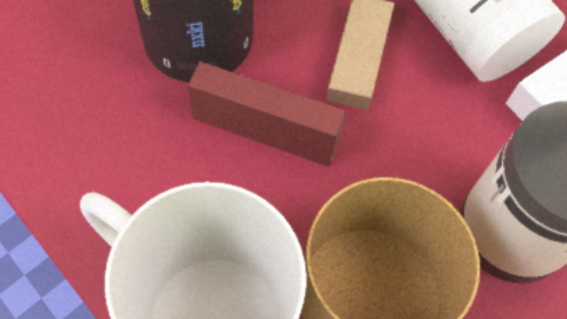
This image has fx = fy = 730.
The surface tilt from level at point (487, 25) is 46 degrees.
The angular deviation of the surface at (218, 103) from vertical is 1 degree.
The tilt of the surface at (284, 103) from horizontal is 0 degrees.
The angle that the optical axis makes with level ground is 66 degrees.
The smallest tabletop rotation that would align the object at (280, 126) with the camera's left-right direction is 20 degrees.
